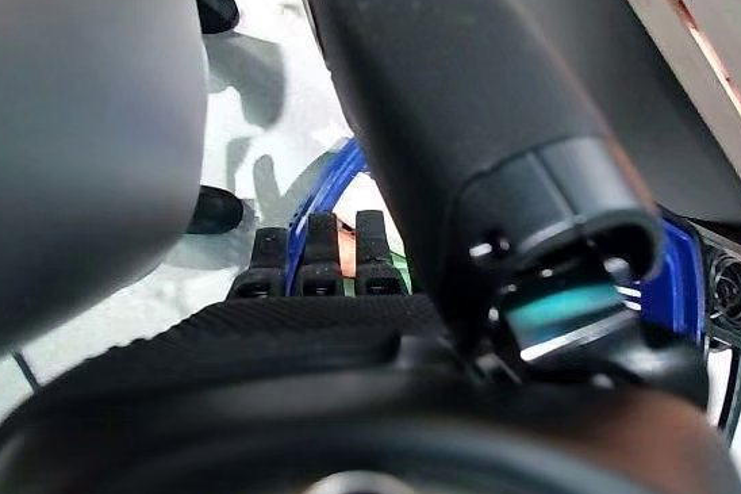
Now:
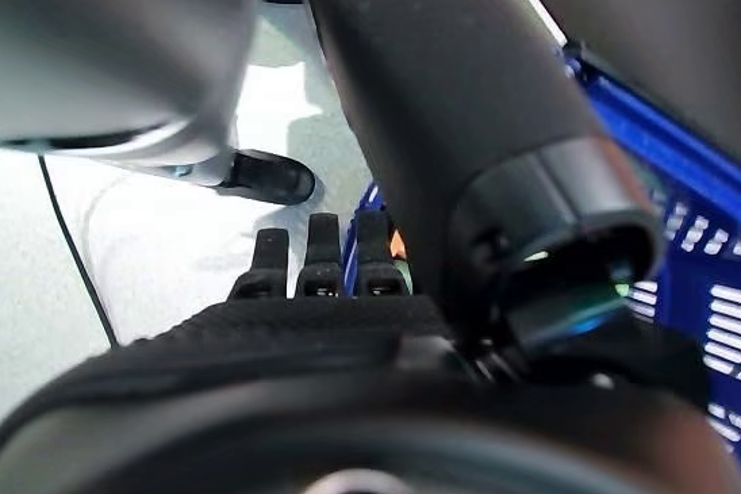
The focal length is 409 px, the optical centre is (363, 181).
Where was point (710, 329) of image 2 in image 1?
hidden
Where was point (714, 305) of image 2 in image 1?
hidden
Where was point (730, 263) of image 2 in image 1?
hidden
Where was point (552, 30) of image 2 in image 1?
hidden
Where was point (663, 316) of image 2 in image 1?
hidden
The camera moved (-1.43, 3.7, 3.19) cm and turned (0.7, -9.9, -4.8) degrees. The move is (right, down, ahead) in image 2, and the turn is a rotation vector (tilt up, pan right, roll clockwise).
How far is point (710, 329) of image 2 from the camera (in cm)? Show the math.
Match in image 1: hidden, so can't triangulate
Depth ≈ 42.1 cm
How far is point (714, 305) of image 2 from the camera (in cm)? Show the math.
Match in image 1: hidden, so can't triangulate
Depth ≈ 42.1 cm
